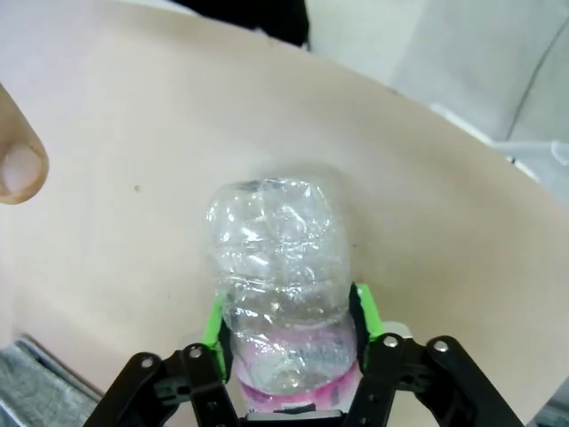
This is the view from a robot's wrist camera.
shallower of the bottle at (280,258) and point (178,190) ... The bottle at (280,258).
point (408,127) camera depth ... 13.7 centimeters.
d(point (467,207), the bottle at (280,258)) ... 9.2 centimeters.
point (284,150) observed depth ... 14.8 centimeters.
point (284,150)–point (178,190) distance ... 5.8 centimeters.
